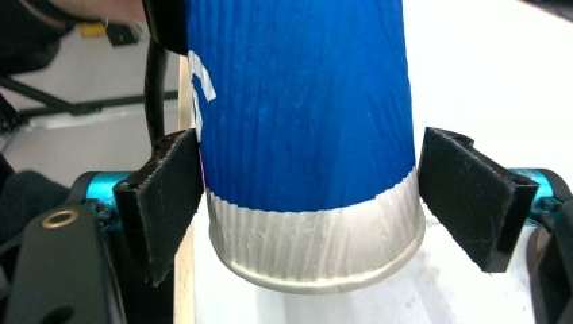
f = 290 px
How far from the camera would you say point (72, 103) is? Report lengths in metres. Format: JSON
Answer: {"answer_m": 1.533}
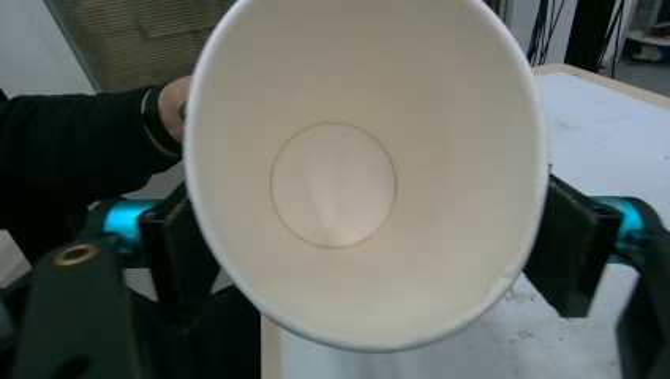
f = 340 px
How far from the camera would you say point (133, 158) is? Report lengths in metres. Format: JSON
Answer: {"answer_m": 0.315}
